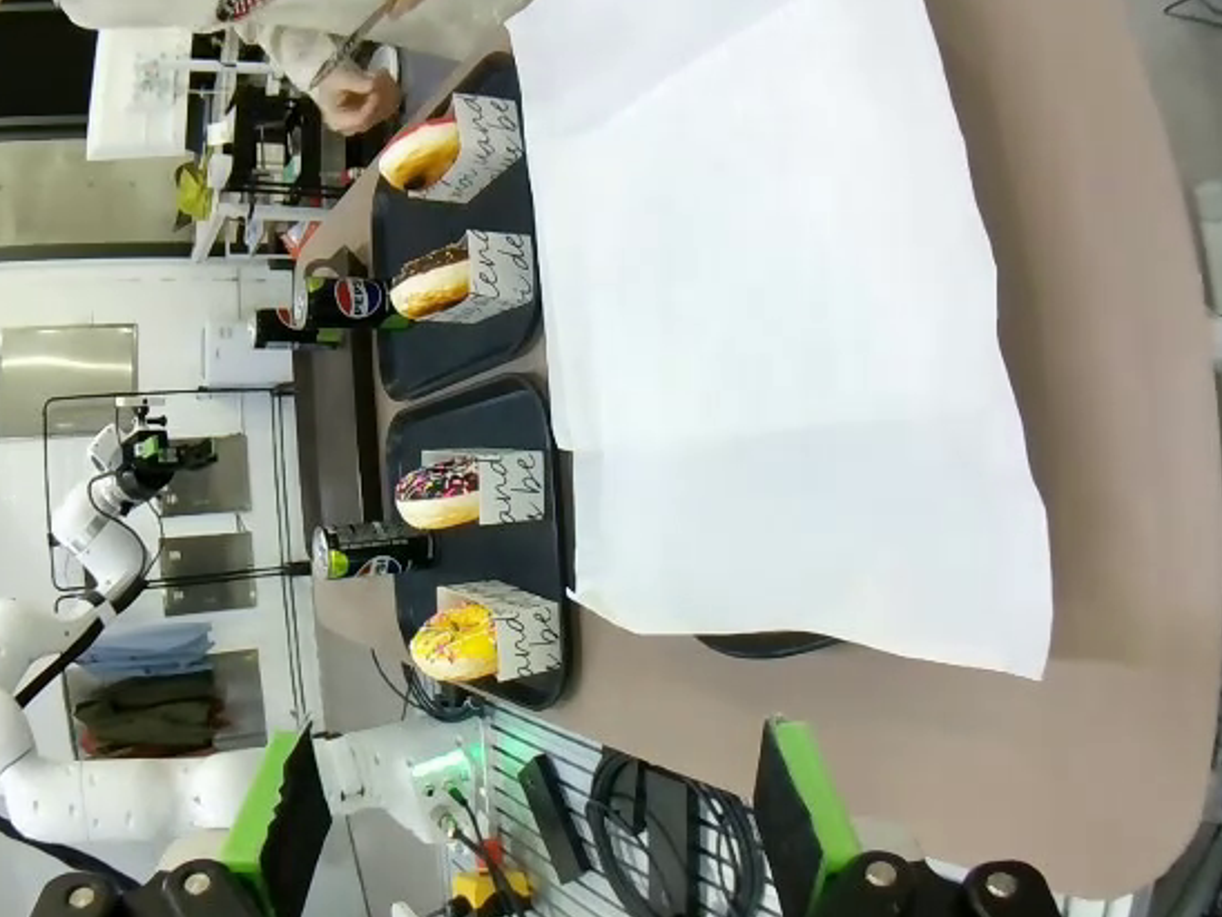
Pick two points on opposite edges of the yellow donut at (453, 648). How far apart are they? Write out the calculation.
Actual span ≈ 5.3 cm
Edges: (447, 610), (459, 680)
Span in pixels = √((459 − 447)² + (680 − 610)²) = 71 px
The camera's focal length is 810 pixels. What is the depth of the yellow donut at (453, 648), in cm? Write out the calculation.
Distance from the camera = focal length × actual span / span in pixels = 810 × 5.3 / 71 = 60.5 cm
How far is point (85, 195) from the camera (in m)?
3.081
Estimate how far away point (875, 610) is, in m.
0.312
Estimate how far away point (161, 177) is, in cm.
320.0
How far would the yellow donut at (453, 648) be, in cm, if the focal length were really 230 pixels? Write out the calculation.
Distance from the camera = focal length × actual span / span in pixels = 230 × 5.3 / 71 = 17.2 cm
